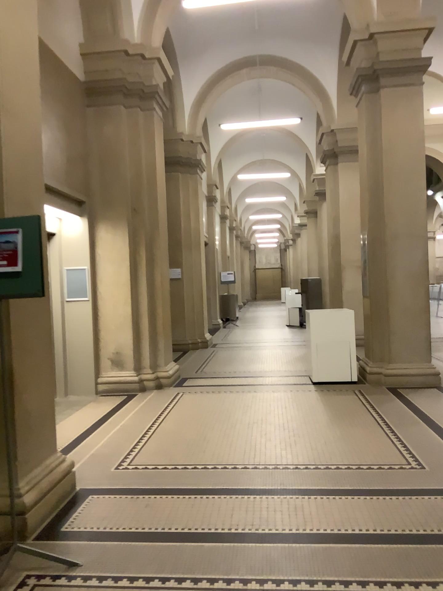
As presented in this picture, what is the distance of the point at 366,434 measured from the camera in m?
4.36

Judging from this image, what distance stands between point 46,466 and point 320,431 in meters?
2.41

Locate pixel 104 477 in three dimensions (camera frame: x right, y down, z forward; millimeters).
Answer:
(-893, 1385, 3686)

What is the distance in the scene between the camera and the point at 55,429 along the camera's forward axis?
3596mm

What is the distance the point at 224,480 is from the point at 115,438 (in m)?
1.42

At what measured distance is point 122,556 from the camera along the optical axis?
8.58 feet

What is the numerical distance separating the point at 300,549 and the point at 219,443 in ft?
5.79

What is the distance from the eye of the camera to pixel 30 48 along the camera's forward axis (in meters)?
3.07

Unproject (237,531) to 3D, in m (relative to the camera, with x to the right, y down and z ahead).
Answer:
(0.09, 1.37, 2.84)

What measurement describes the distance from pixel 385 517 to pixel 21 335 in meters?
2.46

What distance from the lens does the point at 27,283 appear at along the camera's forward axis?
7.95 ft

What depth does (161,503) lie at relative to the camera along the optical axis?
323 cm

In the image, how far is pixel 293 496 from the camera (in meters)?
3.27

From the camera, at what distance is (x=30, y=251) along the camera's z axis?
94.6 inches

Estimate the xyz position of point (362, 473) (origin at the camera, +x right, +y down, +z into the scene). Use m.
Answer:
(1.02, 1.31, 3.58)

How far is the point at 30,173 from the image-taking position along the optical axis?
10.2ft

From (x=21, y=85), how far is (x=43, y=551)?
2.68 metres
